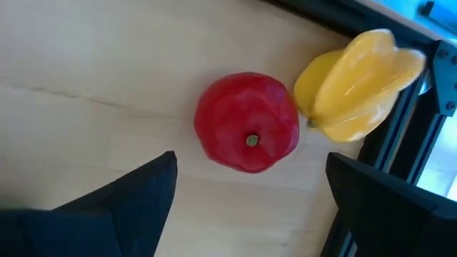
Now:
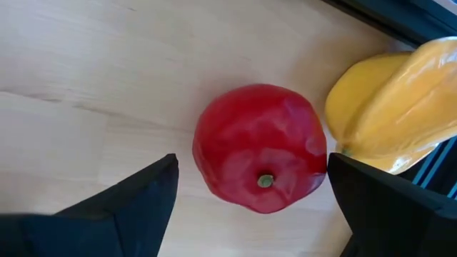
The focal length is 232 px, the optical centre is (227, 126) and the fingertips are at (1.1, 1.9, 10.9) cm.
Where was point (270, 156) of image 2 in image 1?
[255, 120]
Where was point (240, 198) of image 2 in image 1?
[232, 157]
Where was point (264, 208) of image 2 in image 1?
[252, 166]
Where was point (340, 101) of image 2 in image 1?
[304, 85]
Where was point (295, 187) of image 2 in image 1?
[276, 145]
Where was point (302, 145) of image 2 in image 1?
[278, 110]
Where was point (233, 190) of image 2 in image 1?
[226, 152]
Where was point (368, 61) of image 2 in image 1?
[326, 54]
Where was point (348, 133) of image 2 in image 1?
[311, 108]
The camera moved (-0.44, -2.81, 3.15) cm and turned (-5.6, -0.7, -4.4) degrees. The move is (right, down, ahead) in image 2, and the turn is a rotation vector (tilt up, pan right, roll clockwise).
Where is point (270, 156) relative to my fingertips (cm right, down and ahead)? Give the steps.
Match in image 1: (255, 120)
Lens distortion: small
With the camera's turn undone = (255, 120) rotated by (5.6, 0.7, 4.4) degrees = (259, 99)
Shift in y = 99 - 156 = -57 px
Pixels from centre = 99 - 126 = -27 px
Depth = (focal length · move down - pixels from centre · move ahead) / shift = (232 · (-2.81) - (-27) · 3.15) / (-57) = (-651.92 - (-85.05)) / (-57) = -566.87 / (-57) = 9.9 cm
Right of the camera = (x - centre x) · depth / focal length = (270 - 227) · 9.9 / 232 = 1.8 cm
Down from the camera = (y - centre y) · depth / focal length = (156 - 126) · 9.9 / 232 = 1.3 cm
Offset = (right, down, depth) - fingertips = (1.8, 1.3, 9.9) - (1.1, 1.9, 10.9) = (0.7, -0.6, -1.0) cm
Between the fingers? yes
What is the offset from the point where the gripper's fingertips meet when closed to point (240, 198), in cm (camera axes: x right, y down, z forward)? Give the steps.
Match in image 1: (232, 157)
Lens distortion: small
With the camera's turn undone = (232, 157) rotated by (5.6, 0.7, 4.4) degrees = (233, 135)
Shift in y = 135 - 198 = -63 px
Pixels from centre = 135 - 126 = 9 px
Depth = (focal length · move down - pixels from centre · move ahead) / shift = (232 · (-2.81) - 9 · 3.15) / (-63) = (-651.92 - 28.35) / (-63) = -680.27 / (-63) = 10.8 cm
Right of the camera = (x - centre x) · depth / focal length = (240 - 227) · 10.8 / 232 = 0.6 cm
Down from the camera = (y - centre y) · depth / focal length = (198 - 126) · 10.8 / 232 = 3.4 cm
Offset = (right, down, depth) - fingertips = (0.6, 3.4, 10.8) - (1.1, 1.9, 10.9) = (-0.5, 1.5, -0.1) cm
Between the fingers? maybe
